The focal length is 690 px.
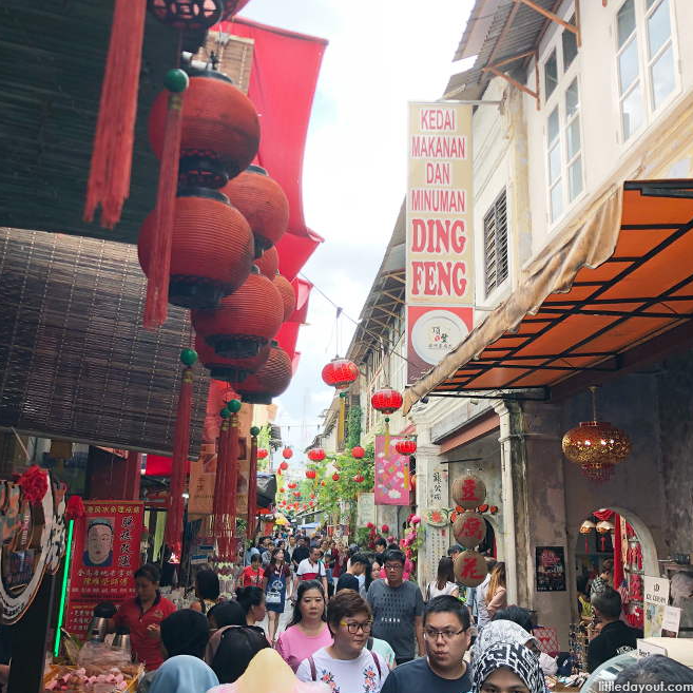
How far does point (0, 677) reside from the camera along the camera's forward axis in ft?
15.0

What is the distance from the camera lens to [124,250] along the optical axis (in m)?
5.90

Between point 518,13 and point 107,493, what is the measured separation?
8.56m

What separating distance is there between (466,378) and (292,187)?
11.8ft

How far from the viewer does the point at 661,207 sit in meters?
3.83

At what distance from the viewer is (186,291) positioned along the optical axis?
127 inches

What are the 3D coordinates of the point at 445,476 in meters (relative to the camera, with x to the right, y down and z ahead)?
(2.46, 3.22, 17.04)

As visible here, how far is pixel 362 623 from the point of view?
389 cm

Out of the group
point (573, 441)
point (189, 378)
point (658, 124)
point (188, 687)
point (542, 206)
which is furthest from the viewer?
point (542, 206)

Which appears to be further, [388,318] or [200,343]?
[388,318]

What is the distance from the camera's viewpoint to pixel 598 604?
532cm

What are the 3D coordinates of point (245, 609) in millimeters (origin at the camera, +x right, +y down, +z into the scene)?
(-862, 2235, 5858)

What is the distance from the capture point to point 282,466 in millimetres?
37221

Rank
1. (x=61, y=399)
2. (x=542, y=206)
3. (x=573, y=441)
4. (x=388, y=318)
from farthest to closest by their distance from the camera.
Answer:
1. (x=388, y=318)
2. (x=542, y=206)
3. (x=573, y=441)
4. (x=61, y=399)

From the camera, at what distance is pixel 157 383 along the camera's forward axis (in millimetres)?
5696

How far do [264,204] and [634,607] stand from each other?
985 cm

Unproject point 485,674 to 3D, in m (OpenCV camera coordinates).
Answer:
(0.52, 1.22, 2.57)

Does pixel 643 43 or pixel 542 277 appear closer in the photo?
pixel 542 277

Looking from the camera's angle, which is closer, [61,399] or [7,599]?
[7,599]

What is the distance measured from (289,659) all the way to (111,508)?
111 inches

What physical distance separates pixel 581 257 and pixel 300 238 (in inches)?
128

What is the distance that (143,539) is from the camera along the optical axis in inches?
507

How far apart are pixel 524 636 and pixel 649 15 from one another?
20.3ft
